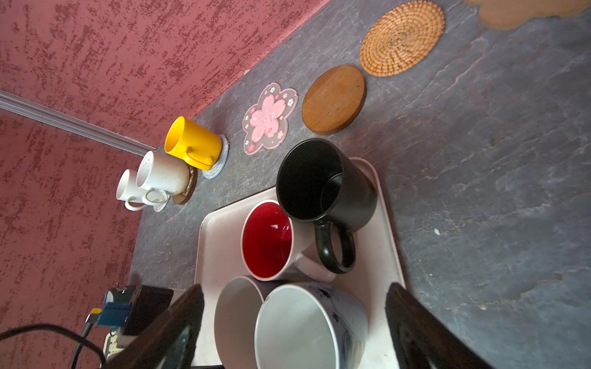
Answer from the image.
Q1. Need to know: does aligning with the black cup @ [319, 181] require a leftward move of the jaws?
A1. Nope.

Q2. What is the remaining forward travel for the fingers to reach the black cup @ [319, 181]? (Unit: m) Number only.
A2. 0.190

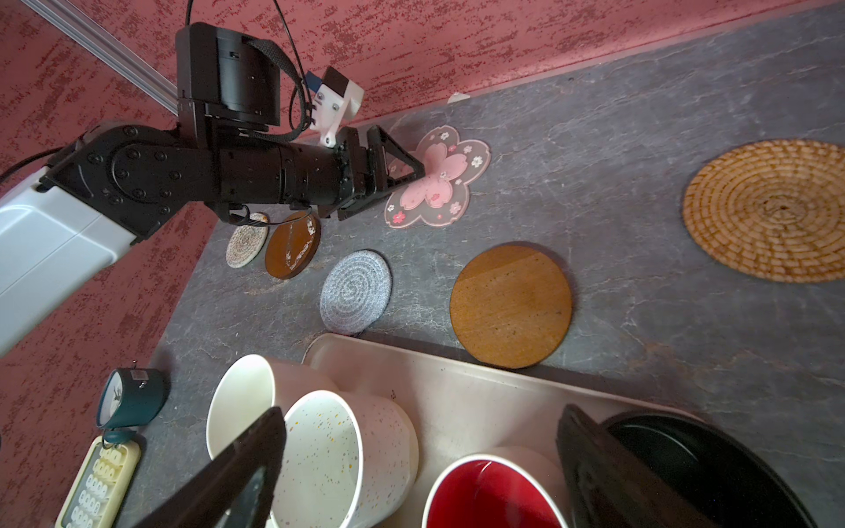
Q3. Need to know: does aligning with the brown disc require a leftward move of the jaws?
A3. Nope.

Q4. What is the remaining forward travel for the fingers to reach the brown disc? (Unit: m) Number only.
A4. 0.162

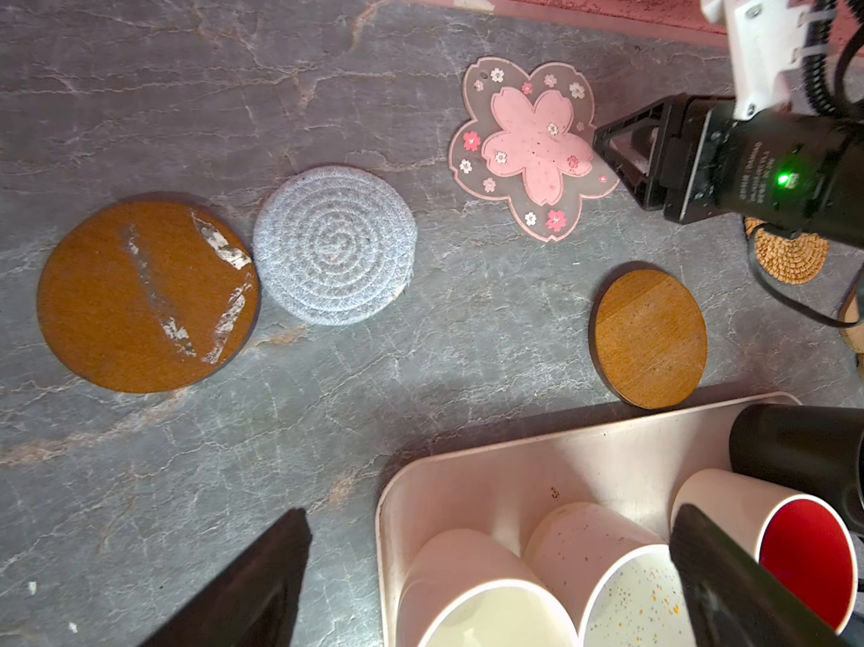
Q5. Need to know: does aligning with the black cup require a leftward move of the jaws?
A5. Nope.

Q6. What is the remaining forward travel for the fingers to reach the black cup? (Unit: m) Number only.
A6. 0.127

